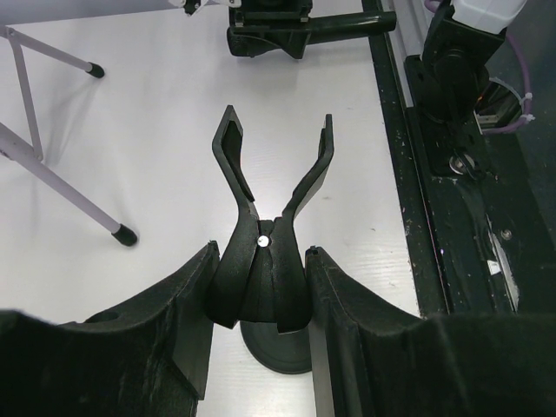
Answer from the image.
[request] How far does the camera sit from the spot at pixel 309,380 in mm? Leave out the unit.
[reply] 340
[request] Of the spot at pixel 203,78 and the spot at pixel 141,370, which lies nearer to the camera?
[reply] spot at pixel 141,370
[request] which one closer to camera, the spot at pixel 420,89 or the spot at pixel 109,345?
[reply] spot at pixel 109,345
